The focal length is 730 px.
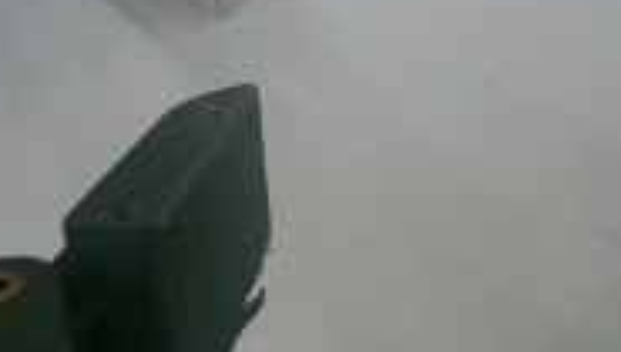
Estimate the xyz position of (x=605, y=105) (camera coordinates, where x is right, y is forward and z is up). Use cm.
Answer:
(9.4, 22.2, 2.2)

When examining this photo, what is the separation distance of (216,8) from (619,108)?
14.9cm

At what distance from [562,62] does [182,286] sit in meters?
0.193

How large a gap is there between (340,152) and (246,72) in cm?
5.1

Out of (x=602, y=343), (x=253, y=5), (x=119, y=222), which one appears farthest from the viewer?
(x=253, y=5)

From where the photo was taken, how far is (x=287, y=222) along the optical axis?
0.219 meters

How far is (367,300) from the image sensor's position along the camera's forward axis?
0.199 meters

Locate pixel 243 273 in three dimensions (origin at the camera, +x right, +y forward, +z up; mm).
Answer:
(-8, 94, -12)

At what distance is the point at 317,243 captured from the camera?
0.213 metres

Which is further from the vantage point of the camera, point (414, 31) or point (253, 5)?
point (253, 5)

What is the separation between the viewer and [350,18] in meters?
0.268

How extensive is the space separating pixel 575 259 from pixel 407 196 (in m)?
0.052

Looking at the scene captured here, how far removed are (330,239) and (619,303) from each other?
0.269 ft

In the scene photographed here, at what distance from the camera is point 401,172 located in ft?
0.729

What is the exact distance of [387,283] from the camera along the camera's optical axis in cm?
20.1

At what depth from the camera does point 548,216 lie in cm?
20.3

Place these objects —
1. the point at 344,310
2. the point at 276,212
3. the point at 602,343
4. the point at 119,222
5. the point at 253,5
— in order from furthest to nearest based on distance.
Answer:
the point at 253,5
the point at 276,212
the point at 344,310
the point at 602,343
the point at 119,222

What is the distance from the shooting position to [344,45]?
0.260m

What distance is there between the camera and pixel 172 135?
91mm

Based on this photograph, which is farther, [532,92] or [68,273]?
[532,92]

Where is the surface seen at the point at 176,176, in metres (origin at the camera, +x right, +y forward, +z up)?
(-0.014, 0.082, 0.000)

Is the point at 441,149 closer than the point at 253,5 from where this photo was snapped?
Yes

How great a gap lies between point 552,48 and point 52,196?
0.168m
